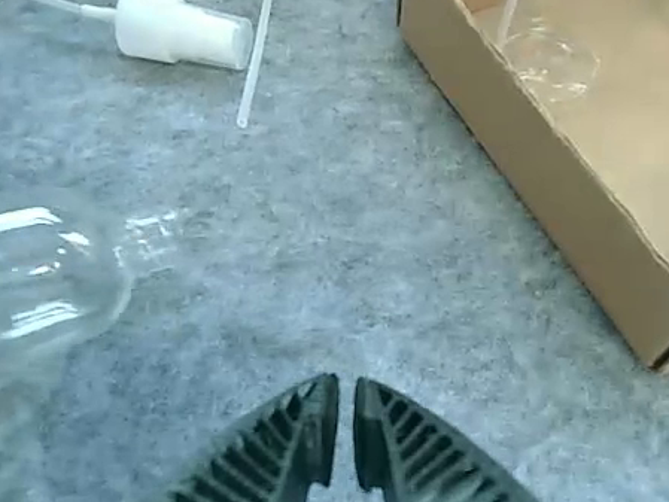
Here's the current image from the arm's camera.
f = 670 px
The distance from the camera to the spot at (x=635, y=100) is 22.6 cm.
Of the spot at (x=45, y=401) and the spot at (x=467, y=116), nearest the camera position is the spot at (x=45, y=401).
Straight-line distance, the spot at (x=453, y=140) to the spot at (x=379, y=499): 11.7 cm.
In this image, the depth of the spot at (x=563, y=207) is roughly 18.2 cm.
Between the spot at (x=453, y=140) and the spot at (x=379, y=499), the object deeper in the scene is the spot at (x=453, y=140).
